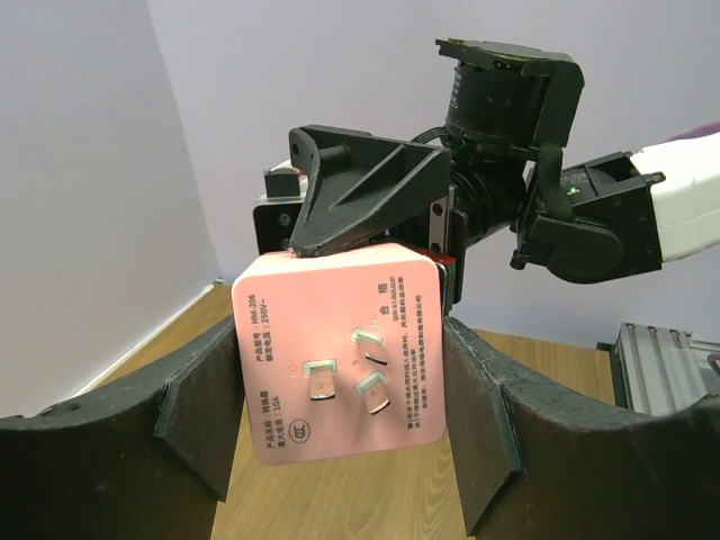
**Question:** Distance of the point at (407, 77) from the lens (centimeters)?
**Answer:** About 59.7cm.

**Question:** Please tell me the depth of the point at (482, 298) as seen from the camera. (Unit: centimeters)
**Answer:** 72.4cm or so.

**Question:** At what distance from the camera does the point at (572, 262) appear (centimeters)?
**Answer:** 26.4cm or so.

